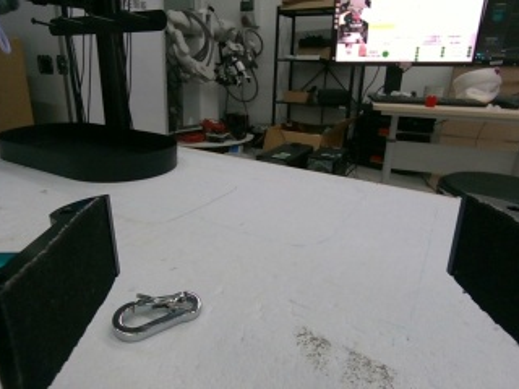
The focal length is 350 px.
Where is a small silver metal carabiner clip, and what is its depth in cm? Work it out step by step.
Location: (180, 303)
Opposite edges: (113, 327), (193, 295)
Size in the image = √((193 − 113)² + (327 − 295)²) = 86 px
True size ≈ 4.5 cm
Distance = focal length × true size / size in the image = 350 × 4.5 / 86 = 18.3 cm
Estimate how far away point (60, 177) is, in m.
0.428
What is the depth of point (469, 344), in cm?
18.3
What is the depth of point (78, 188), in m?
0.393
